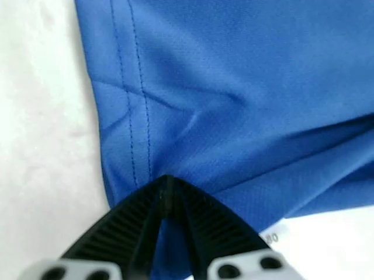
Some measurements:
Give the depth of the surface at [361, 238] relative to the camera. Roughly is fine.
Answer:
12 cm
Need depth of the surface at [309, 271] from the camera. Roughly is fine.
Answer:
13 cm
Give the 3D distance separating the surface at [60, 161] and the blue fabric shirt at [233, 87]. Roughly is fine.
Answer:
9 cm
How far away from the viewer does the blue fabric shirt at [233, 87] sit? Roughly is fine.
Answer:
12 cm
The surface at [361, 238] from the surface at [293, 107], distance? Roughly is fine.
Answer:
7 cm
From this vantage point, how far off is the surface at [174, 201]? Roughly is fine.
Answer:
12 cm
